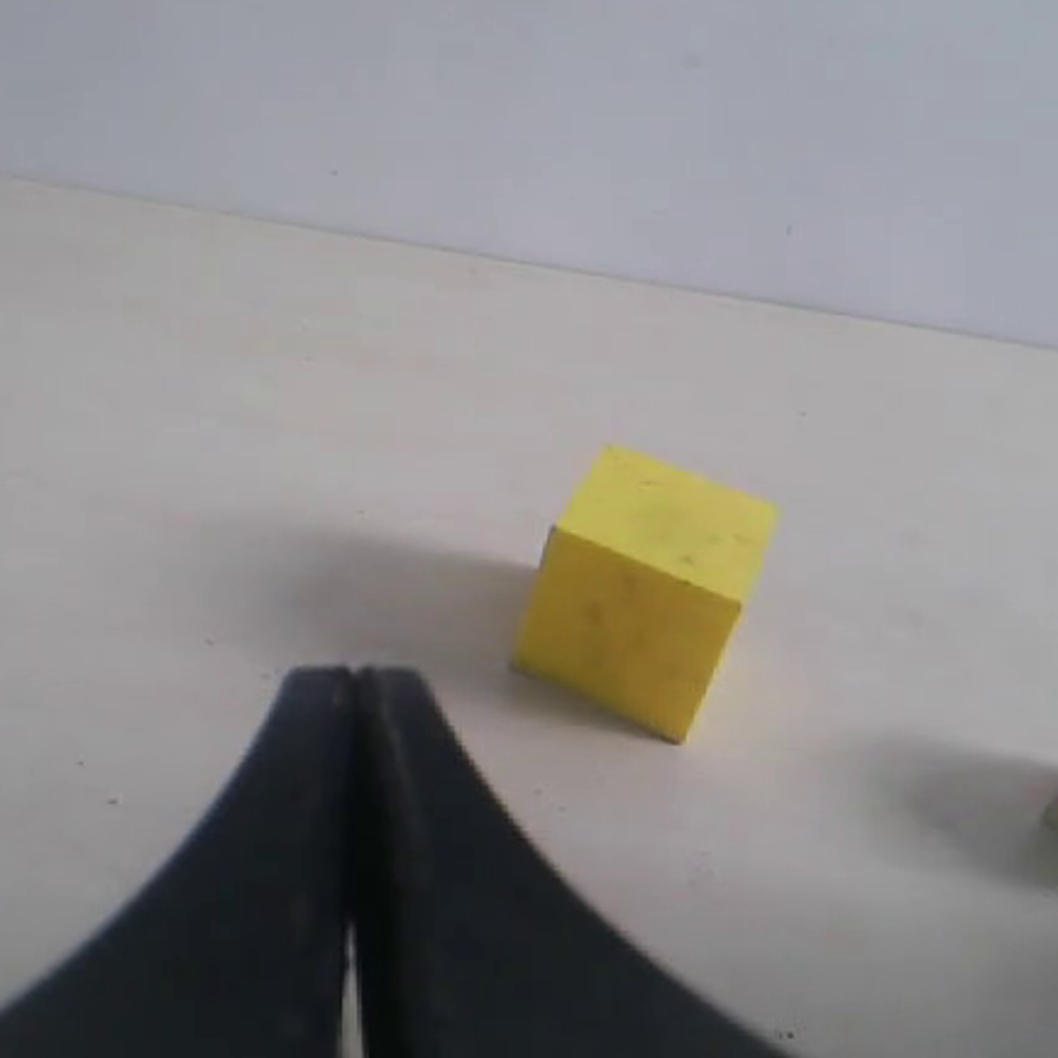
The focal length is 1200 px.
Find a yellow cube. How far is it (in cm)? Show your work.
Pixel: (653, 558)
Endpoints: (591, 695), (689, 474)
Apparent size = √((689 − 591)² + (695 − 474)²) = 242 px
Actual size ≈ 8.0 cm
Depth = focal length × actual size / apparent size = 1200 × 8.0 / 242 = 39.7 cm
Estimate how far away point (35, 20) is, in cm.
62.1
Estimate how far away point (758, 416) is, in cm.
57.6
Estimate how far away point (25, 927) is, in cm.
29.9
